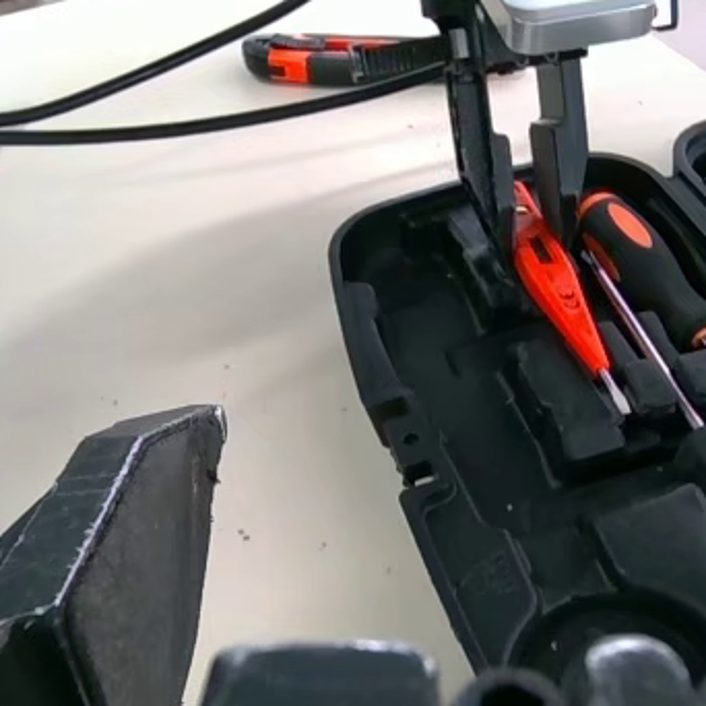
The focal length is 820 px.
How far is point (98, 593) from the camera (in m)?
0.06
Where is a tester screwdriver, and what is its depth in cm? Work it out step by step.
Location: (622, 238)
Opposite edges: (632, 302), (678, 265)
Size in the image = sqrt((678 - 632)^2 + (302 - 265)^2) = 59 px
True size ≈ 2.2 cm
Distance = focal length * true size / size in the image = 820 * 2.2 / 59 = 30.6 cm
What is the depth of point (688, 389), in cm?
26.2
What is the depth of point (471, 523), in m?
0.23
